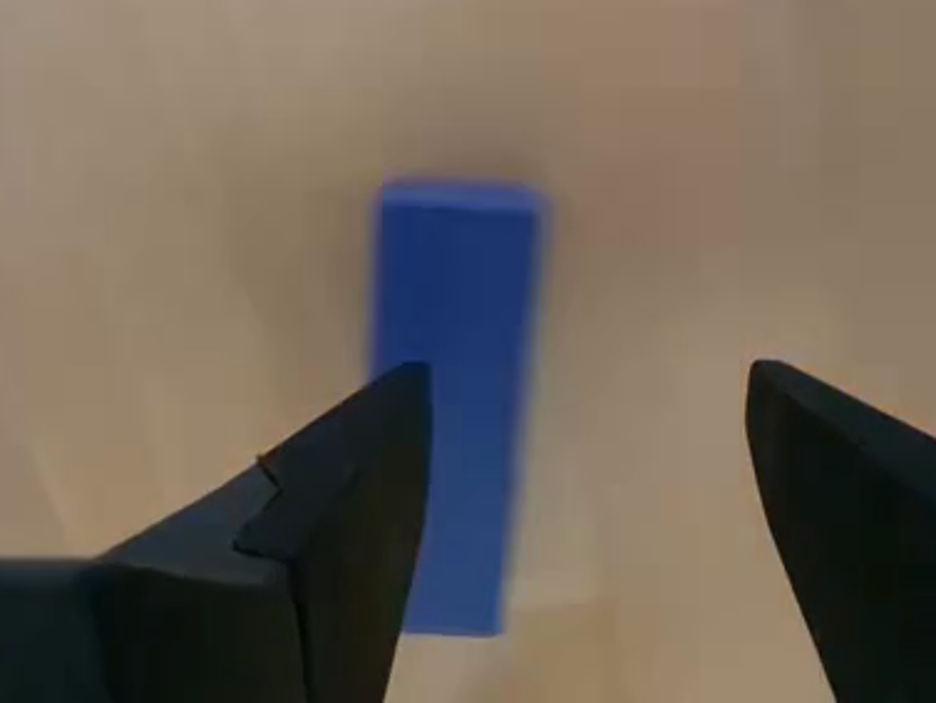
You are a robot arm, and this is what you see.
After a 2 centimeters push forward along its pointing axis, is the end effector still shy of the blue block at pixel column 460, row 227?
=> yes
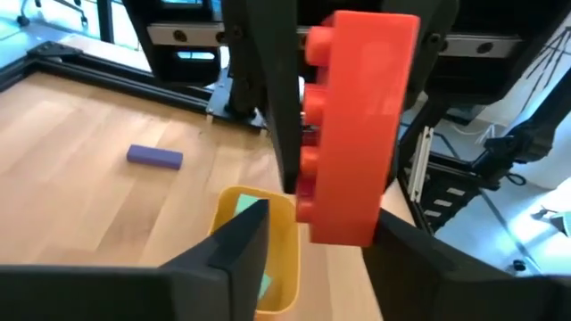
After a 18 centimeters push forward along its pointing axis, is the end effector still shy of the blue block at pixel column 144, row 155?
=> yes
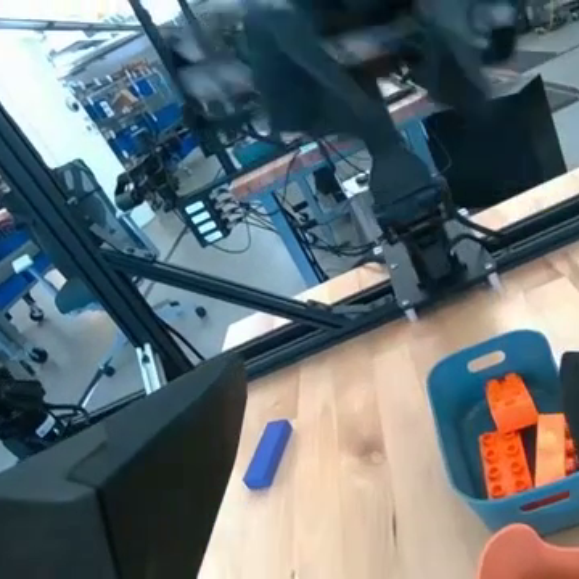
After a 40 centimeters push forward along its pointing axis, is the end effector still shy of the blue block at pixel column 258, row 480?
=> no
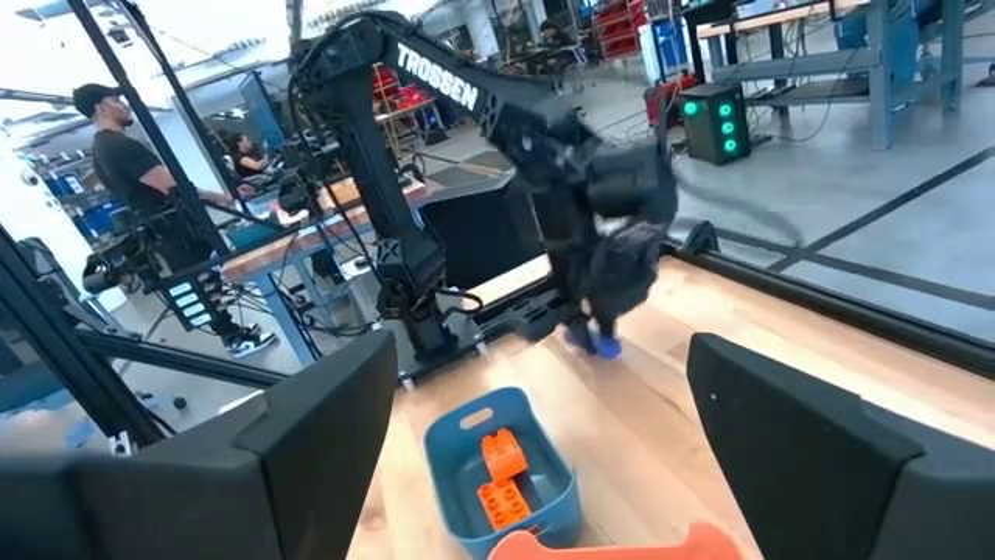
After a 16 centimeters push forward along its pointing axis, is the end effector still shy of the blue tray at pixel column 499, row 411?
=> yes
